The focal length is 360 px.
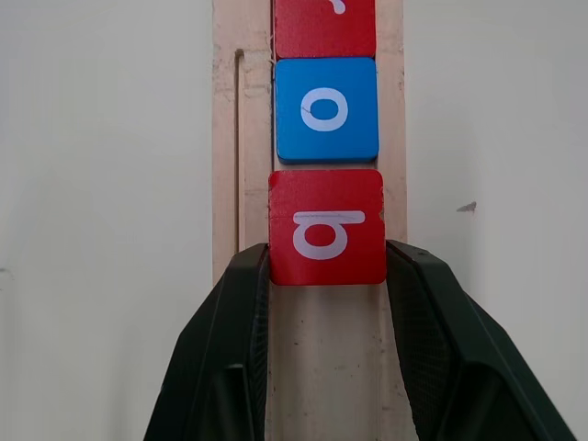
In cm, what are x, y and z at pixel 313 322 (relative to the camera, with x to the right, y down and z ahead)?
(0.7, 3.0, 10.6)

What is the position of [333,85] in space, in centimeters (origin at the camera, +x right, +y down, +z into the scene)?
(1.3, -4.1, 10.9)

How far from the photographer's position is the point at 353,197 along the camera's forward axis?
0.096 m

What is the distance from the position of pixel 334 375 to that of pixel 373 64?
9.3 cm

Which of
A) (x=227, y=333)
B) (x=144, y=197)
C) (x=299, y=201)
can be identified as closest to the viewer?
(x=227, y=333)

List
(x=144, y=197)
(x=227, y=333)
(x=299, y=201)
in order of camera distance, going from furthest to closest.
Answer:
(x=144, y=197)
(x=299, y=201)
(x=227, y=333)

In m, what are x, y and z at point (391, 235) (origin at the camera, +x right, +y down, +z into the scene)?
(0.034, 0.005, 0.121)

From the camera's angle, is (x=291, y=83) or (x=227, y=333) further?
(x=291, y=83)

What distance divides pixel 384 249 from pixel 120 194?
9.9 centimetres

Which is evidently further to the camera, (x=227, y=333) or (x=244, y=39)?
(x=244, y=39)

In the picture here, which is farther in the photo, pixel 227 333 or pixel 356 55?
pixel 356 55

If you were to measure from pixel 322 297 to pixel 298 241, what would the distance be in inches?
0.81

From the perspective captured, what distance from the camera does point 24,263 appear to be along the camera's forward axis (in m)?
0.138

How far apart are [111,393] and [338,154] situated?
12.4 centimetres

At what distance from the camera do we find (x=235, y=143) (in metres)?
0.121

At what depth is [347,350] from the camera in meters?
0.106

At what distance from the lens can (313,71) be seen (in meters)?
0.109

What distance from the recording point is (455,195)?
5.43 inches

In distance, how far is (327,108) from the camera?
109mm

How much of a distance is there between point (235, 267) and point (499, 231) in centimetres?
11.1

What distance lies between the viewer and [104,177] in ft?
0.450

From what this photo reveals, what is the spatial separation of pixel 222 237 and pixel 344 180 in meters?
0.050

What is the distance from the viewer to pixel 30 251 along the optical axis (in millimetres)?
138
